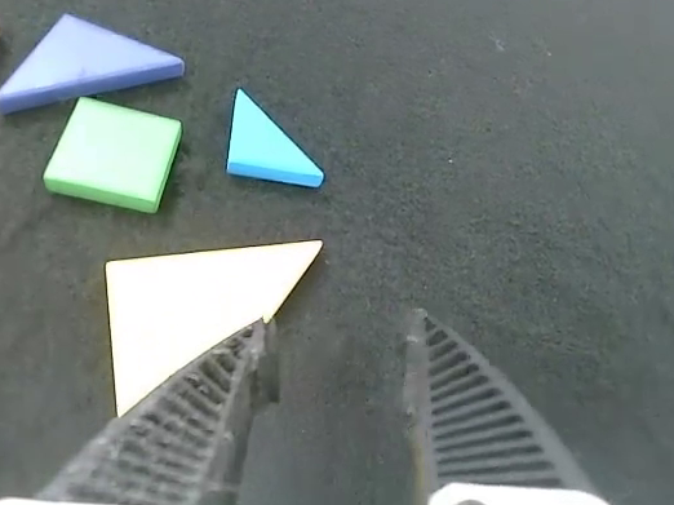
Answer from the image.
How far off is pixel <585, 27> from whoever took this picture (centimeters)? 29.4
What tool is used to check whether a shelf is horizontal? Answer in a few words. A spirit level
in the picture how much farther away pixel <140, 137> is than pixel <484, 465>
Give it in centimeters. 10.8
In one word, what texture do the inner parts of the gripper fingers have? Ridged
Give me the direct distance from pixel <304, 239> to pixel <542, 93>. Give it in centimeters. 13.8
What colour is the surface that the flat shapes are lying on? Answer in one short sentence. The surface is dark grey.
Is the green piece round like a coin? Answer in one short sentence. No, the green piece is four-sided, not round.
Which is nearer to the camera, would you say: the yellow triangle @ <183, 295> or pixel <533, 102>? yellow triangle @ <183, 295>
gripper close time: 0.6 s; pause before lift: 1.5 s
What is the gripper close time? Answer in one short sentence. The gripper close time is 0.6 s.
